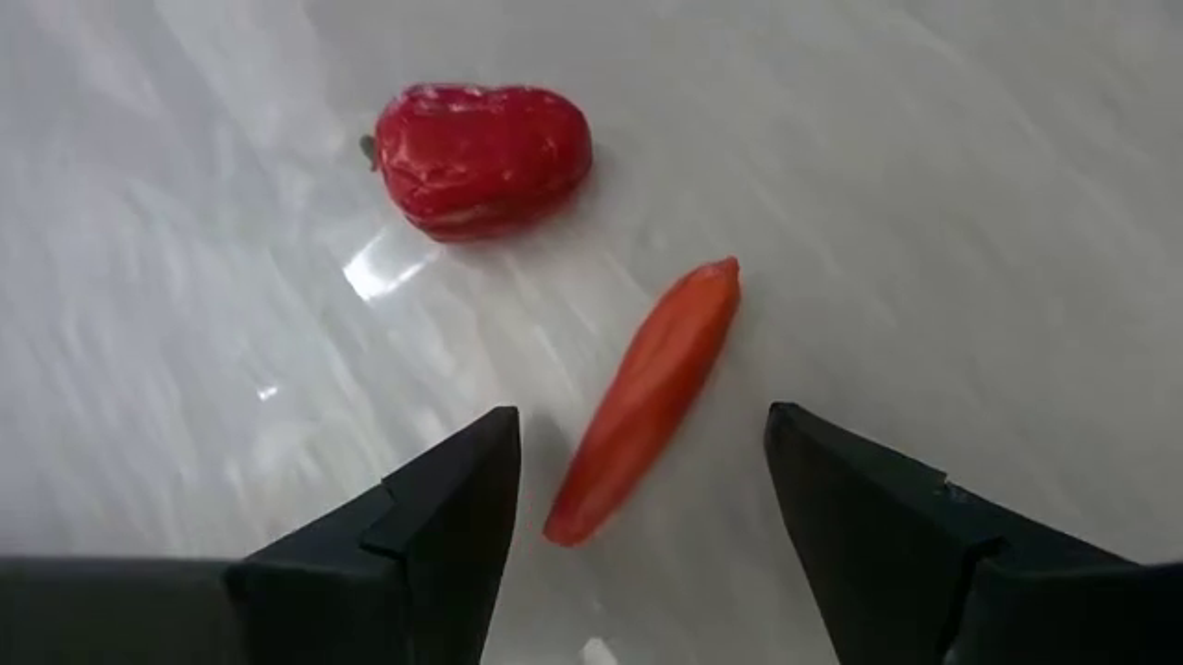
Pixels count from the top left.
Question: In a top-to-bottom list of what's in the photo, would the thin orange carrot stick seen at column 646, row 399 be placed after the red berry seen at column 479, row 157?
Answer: Yes.

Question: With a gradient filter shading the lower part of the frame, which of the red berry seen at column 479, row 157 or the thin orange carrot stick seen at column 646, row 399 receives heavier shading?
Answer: The thin orange carrot stick.

